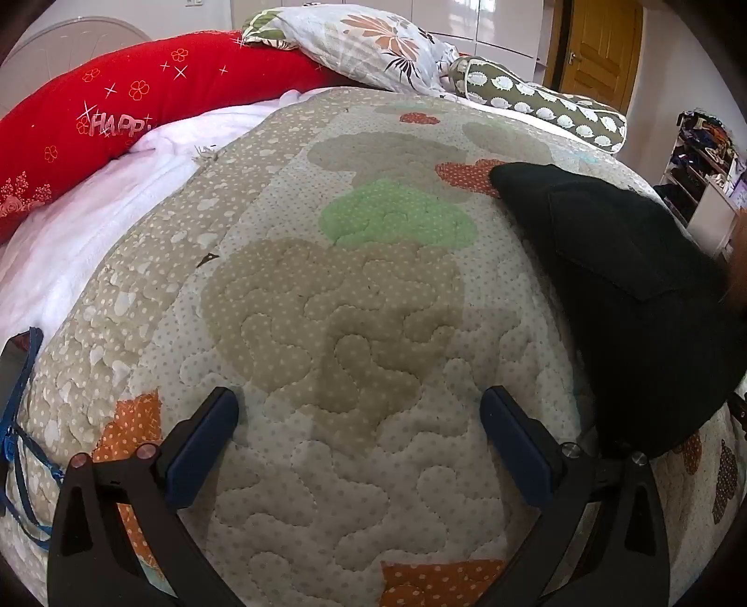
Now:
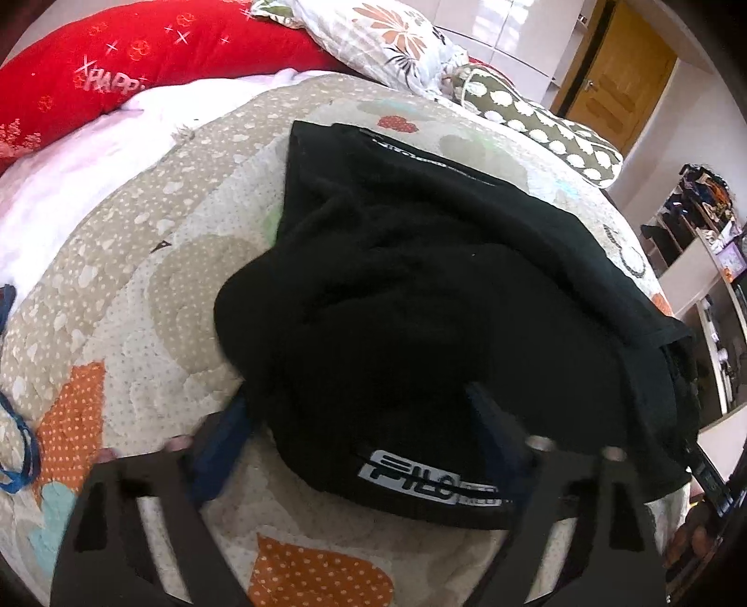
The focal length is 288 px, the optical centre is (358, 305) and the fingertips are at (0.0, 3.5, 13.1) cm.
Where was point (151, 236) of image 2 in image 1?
[194, 251]
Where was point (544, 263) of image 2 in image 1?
[587, 229]
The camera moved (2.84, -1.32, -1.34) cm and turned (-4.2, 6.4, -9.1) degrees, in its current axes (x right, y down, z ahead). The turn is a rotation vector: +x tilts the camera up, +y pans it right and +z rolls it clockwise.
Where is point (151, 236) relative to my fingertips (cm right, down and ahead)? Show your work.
Same point in image 1: (194, 251)
Lens distortion: too large to triangulate
Depth by eye ~ 14.9 cm
Right of the camera ~ -13.6 cm
Down from the camera ~ -4.5 cm
From the fingertips = (right, down, depth) - fingertips = (-13.6, -4.5, 14.9) - (0.0, 3.5, 13.1) = (-13.6, -8.0, 1.8) cm
If I closed now, would that point be between the fingertips? no
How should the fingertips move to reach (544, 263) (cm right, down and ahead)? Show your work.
Same point in image 1: (587, 229)
Lens distortion: too large to triangulate
Depth by eye ~ 17.2 cm
Right of the camera ~ 13.2 cm
Down from the camera ~ -3.0 cm
From the fingertips = (right, down, depth) - fingertips = (13.2, -3.0, 17.2) - (0.0, 3.5, 13.1) = (13.2, -6.5, 4.1) cm
If I closed now, would that point be between the fingertips? no
